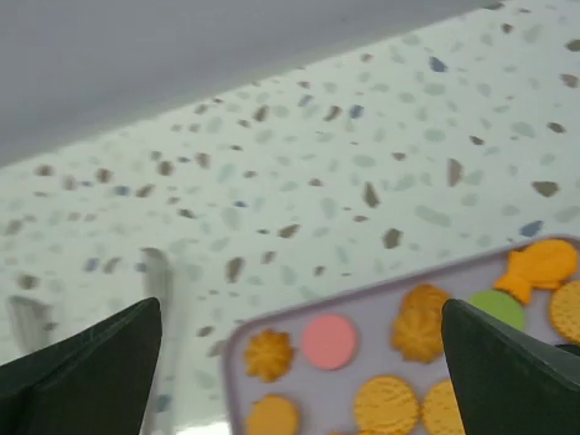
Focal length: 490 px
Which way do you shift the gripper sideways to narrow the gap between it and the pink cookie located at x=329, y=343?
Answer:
Right
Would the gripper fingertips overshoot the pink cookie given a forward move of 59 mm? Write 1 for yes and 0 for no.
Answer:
0
